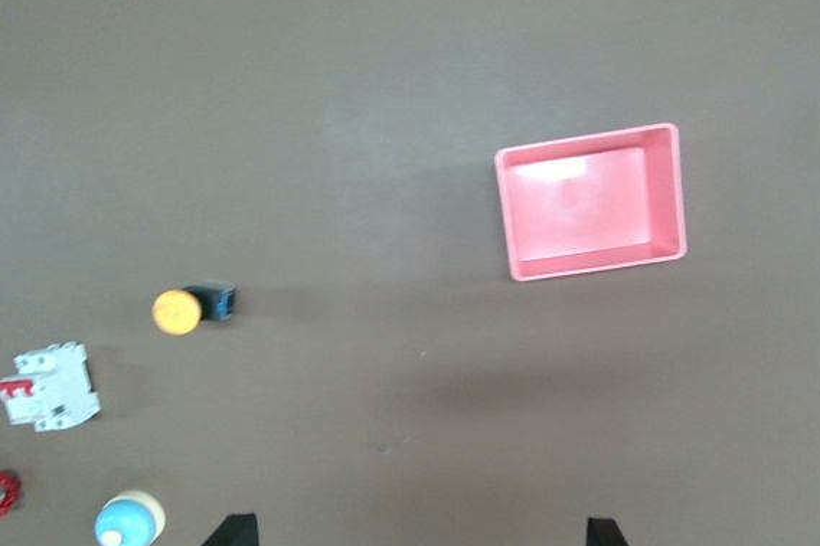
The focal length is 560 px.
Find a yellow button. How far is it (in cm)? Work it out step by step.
Pixel: (177, 311)
Opposite edges: (152, 312), (201, 312)
Size in the image = 201 − 152 = 49 px
Physical size ≈ 4.4 cm
Distance from the camera = focal length × physical size ÷ size in the image = 560 × 4.4 ÷ 49 = 50.3 cm
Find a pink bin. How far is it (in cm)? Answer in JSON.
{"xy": [594, 200], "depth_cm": 52.1}
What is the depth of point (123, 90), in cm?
51.7
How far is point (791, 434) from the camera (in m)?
0.56
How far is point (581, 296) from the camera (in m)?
0.54
